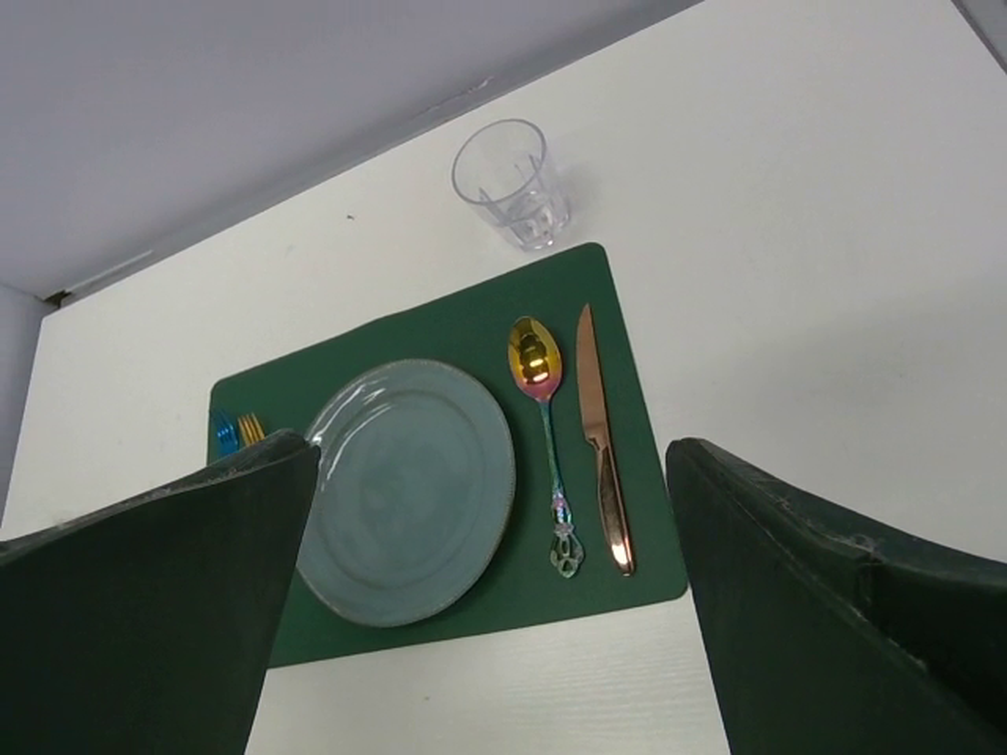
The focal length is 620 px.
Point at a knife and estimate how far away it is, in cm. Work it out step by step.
Position in the image: (589, 370)
Edges: (579, 322), (622, 573)
Size in pixels = √((622 - 579)² + (573 - 322)²) = 255 px
Actual size ≈ 20.0 cm
Distance = focal length · actual size / size in pixels = 620 · 20.0 / 255 = 48.6 cm
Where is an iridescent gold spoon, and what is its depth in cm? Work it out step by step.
Position in the image: (532, 353)
Edges: (525, 317), (578, 566)
Size in pixels = √((578 - 525)² + (566 - 317)²) = 255 px
Actual size ≈ 19.7 cm
Distance = focal length · actual size / size in pixels = 620 · 19.7 / 255 = 47.9 cm
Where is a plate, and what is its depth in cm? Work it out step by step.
Position in the image: (414, 491)
Edges: (398, 624), (418, 361)
Size in pixels = √((418 - 398)² + (624 - 361)²) = 264 px
Actual size ≈ 21.6 cm
Distance = focal length · actual size / size in pixels = 620 · 21.6 / 264 = 50.7 cm
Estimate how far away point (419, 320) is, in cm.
58.8
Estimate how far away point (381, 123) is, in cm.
70.4
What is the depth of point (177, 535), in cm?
8.8
